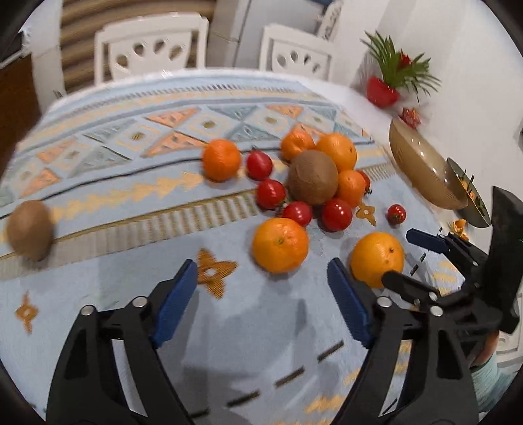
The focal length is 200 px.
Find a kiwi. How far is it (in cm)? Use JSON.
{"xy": [313, 173], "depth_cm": 18.7}
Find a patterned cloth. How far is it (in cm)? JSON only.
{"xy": [260, 348], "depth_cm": 12.2}
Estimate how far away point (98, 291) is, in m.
0.110
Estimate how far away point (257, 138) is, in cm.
26.1
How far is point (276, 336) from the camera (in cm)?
13.0
